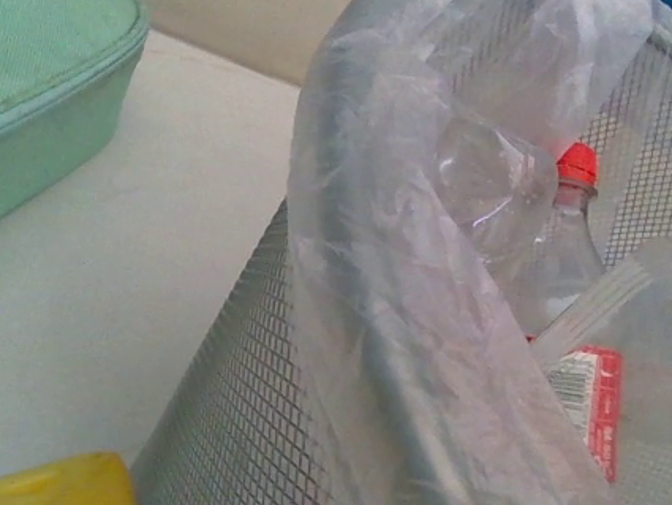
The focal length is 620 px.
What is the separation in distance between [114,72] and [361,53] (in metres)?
0.27

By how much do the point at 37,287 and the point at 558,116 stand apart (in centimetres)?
28.5

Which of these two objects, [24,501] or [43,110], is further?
[43,110]

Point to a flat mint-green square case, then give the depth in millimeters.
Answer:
[2, 62], 309 millimeters

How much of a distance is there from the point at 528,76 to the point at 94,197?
29.3 centimetres

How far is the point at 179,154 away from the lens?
1.481 ft

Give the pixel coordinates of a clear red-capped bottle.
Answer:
(574, 163)

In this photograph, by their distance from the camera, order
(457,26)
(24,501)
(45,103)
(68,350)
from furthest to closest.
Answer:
(68,350), (45,103), (457,26), (24,501)

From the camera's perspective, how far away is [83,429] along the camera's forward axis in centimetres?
32.3

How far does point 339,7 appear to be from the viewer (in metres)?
0.53

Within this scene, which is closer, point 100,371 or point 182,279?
point 100,371

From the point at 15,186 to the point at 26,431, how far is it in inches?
4.99

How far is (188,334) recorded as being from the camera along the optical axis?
378 mm

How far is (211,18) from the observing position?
0.53 metres

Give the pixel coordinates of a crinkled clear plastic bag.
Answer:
[413,110]

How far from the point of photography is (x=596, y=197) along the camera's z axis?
10.23 inches

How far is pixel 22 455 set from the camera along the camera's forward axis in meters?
0.30

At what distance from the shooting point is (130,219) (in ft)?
1.32

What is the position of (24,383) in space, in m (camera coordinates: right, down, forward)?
(-0.153, 0.065, 0.322)

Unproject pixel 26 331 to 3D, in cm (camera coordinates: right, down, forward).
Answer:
(-15.9, 4.1, 33.6)
